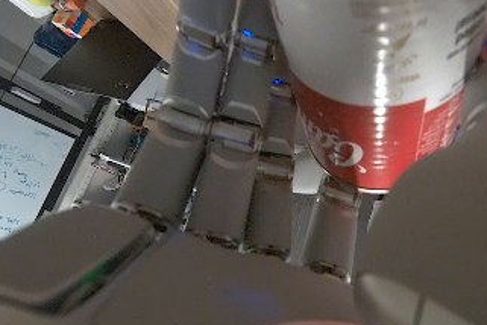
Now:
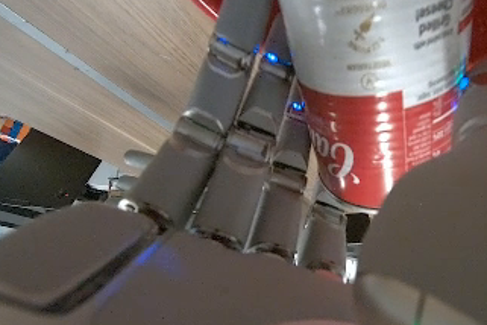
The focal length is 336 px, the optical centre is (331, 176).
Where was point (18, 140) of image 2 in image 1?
[80, 36]
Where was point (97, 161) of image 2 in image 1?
[156, 60]
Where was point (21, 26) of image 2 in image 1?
out of view
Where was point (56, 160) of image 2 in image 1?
[117, 55]
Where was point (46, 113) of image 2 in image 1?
out of view
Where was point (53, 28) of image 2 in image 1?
out of view
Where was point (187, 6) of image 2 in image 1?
out of view
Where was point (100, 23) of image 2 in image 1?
out of view
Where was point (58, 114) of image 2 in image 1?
out of view
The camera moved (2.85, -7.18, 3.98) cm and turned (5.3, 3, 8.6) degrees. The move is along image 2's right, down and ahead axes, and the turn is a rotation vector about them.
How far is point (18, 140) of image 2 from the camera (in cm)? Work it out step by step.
In image 1: (80, 36)
Lens distortion: small, but non-square pixels can throw off triangulation
Estimated depth ≈ 83.1 cm
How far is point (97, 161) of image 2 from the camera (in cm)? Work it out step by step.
In image 1: (156, 60)
Lens distortion: small, but non-square pixels can throw off triangulation
Estimated depth ≈ 66.5 cm
